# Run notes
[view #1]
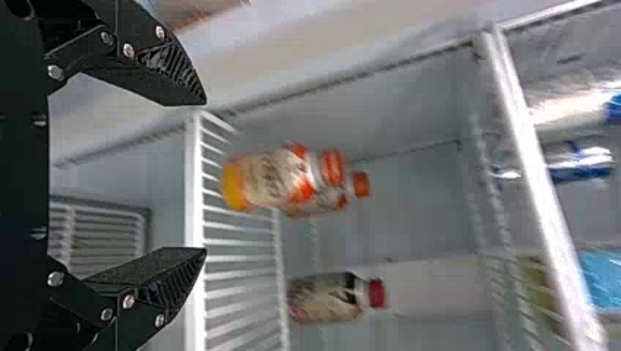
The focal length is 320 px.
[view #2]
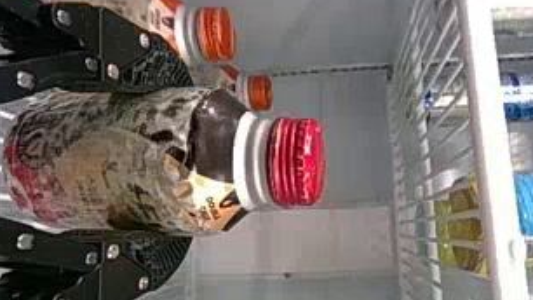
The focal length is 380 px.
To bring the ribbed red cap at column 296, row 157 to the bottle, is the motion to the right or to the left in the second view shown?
Left

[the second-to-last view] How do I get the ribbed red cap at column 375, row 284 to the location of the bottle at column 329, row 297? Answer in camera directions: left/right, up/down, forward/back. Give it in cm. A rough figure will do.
Left 6 cm, down 2 cm, back 0 cm

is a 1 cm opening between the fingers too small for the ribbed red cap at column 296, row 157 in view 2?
Yes

